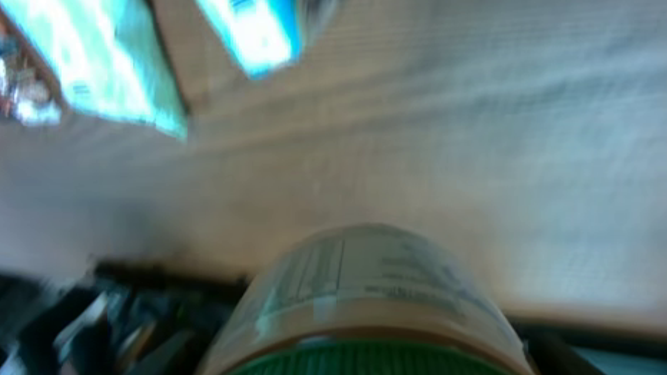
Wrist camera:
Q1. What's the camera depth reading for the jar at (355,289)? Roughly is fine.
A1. Roughly 79 mm from the viewpoint.

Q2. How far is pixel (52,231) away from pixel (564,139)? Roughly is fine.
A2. Roughly 496 mm.

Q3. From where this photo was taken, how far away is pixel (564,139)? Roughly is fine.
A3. 197 mm.

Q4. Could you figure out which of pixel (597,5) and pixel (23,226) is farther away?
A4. Pixel (23,226) lies farther out.

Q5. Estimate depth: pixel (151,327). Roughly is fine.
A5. Roughly 433 mm from the viewpoint.

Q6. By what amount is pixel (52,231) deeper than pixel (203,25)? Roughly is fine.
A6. Around 267 mm deeper.

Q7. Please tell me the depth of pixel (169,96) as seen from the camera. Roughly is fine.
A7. Looks like 264 mm.

